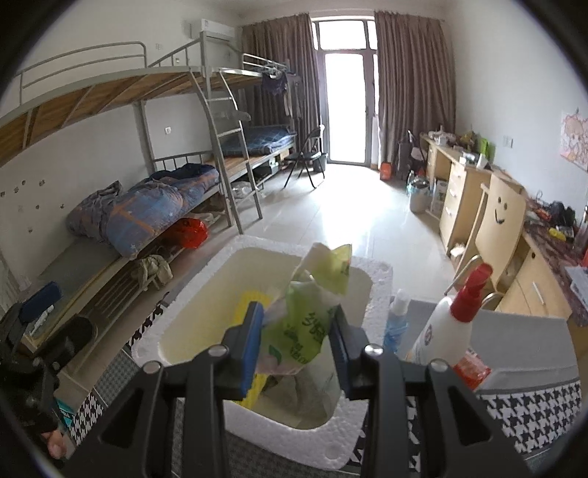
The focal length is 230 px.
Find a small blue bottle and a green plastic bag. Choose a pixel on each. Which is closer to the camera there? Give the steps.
Small blue bottle: at (397, 324), depth ≈ 22.2 cm
Green plastic bag: at (297, 322), depth ≈ 10.3 cm
Compare the depths: 10.3 < 22.2
Closer: green plastic bag
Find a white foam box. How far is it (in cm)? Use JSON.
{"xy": [194, 322], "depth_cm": 19.0}
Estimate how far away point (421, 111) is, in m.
2.44
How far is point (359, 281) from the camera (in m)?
0.19
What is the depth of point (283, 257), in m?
0.22
